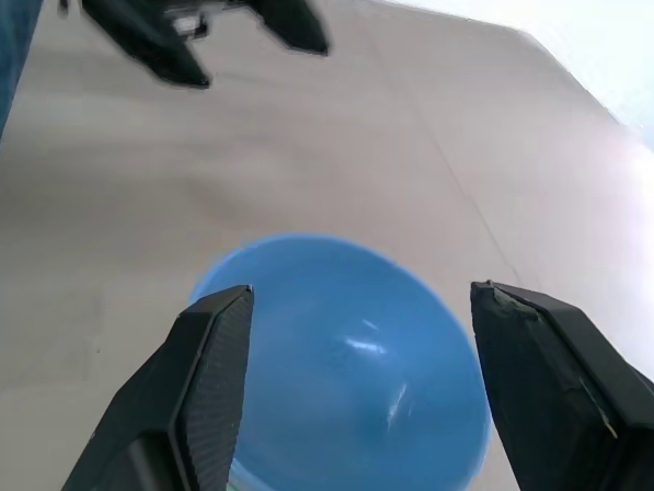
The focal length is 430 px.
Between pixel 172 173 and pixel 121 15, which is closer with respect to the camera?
pixel 121 15

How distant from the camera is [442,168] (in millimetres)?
447

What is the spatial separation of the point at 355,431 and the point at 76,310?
0.550 feet

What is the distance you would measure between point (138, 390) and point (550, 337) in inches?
2.55

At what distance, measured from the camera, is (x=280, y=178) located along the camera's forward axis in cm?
36.1

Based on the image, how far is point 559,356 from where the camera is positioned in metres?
0.067

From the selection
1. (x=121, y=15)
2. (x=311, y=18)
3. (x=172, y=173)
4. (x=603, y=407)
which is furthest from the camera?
(x=172, y=173)

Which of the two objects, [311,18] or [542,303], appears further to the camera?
[311,18]

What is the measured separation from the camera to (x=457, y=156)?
0.474 meters

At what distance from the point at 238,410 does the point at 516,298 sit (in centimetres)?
5.8

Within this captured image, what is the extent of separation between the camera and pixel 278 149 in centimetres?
38.3

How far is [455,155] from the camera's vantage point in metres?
0.472

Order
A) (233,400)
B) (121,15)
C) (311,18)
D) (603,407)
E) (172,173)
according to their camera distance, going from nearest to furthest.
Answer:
1. (603,407)
2. (233,400)
3. (121,15)
4. (311,18)
5. (172,173)

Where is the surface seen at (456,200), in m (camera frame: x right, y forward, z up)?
(0.124, 0.416, 0.043)

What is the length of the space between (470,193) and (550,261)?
0.097 metres

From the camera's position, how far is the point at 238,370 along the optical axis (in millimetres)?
88

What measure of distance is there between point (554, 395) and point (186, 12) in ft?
0.846

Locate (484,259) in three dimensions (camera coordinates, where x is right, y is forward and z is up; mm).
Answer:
(134, 370, -12)

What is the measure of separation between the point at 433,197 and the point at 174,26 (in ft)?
0.892

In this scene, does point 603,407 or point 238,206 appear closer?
point 603,407

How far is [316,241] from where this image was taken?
221 mm

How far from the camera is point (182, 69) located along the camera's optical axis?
0.687ft

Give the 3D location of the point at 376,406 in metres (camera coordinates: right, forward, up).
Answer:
(0.026, 0.224, -0.084)
